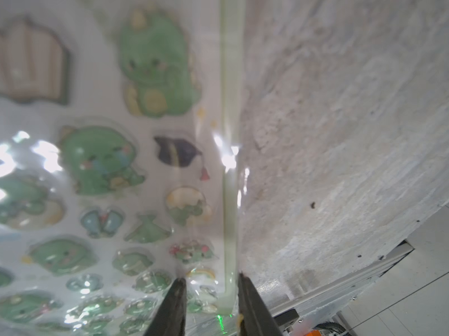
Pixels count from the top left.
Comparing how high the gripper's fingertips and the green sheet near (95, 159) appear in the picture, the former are lower.
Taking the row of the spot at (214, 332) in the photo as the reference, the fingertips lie above it.
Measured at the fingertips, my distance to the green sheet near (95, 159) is 78 mm.
